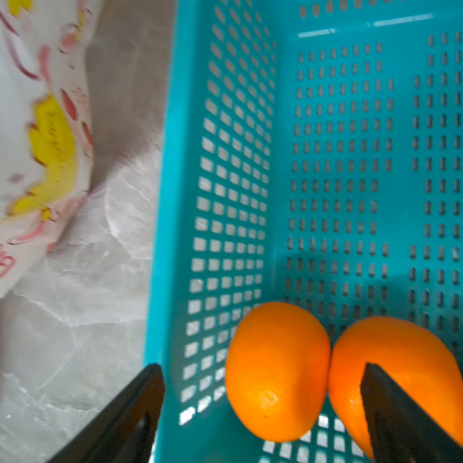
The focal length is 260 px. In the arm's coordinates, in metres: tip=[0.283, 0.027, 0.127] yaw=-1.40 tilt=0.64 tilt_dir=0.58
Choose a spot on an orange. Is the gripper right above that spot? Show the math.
Orange: pixel (279, 349)
Where the gripper would land: (285, 344)
Offset right in the image: about -0.003 m
Offset up in the image: about -0.002 m
Image right, in the arm's axes = (cos(yaw), sin(yaw)) = (cos(-1.40), sin(-1.40)) = (0.170, -0.985)
Image up, in the arm's axes = (-sin(yaw), cos(yaw)) = (0.985, 0.170)
Move = offset right * image right + offset up * image up = -0.003 * (0.170, -0.985) + (-0.002) * (0.985, 0.170) = (-0.002, 0.003) m
Target = tip + move = (0.283, 0.027) + (-0.002, 0.003) = (0.281, 0.030) m
Distance to move = sqrt((-0.002)^2 + 0.003^2) = 0.004 m
Lined up (within 0.02 m)? 0.004 < 0.02, so yes
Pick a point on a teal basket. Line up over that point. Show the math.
Teal basket: pixel (397, 169)
Where the gripper would land: (285, 344)
Offset right in the image: about 0.071 m
Offset up in the image: about 0.106 m
Image right, in the arm's axes = (cos(yaw), sin(yaw)) = (cos(-1.40), sin(-1.40)) = (0.170, -0.985)
Image up, in the arm's axes = (-sin(yaw), cos(yaw)) = (0.985, 0.170)
Move = offset right * image right + offset up * image up = 0.071 * (0.170, -0.985) + 0.106 * (0.985, 0.170) = (0.116, -0.052) m
Target = tip + move = (0.283, 0.027) + (0.116, -0.052) = (0.399, -0.025) m
Distance to move = sqrt(0.116^2 + (-0.052)^2) = 0.127 m
Lined up before moving (within 0.02 m)? 0.127 >= 0.02, so no
